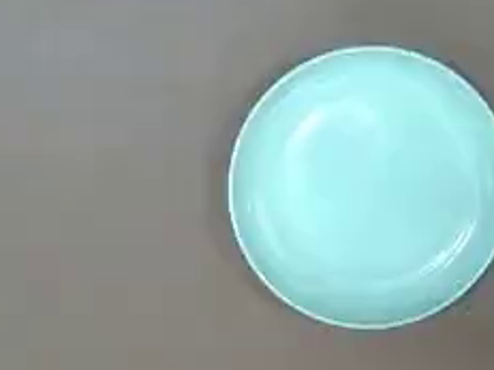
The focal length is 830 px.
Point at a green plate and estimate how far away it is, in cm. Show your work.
Pixel: (373, 161)
Edge pixels: (371, 45), (371, 328)
Apparent size = 328 - 45 = 283 px
Physical size ≈ 20.1 cm
Distance from the camera = focal length × physical size / apparent size = 830 × 20.1 / 283 = 59.0 cm
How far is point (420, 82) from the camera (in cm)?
58.4
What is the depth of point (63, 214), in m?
0.63
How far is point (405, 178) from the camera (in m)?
0.60
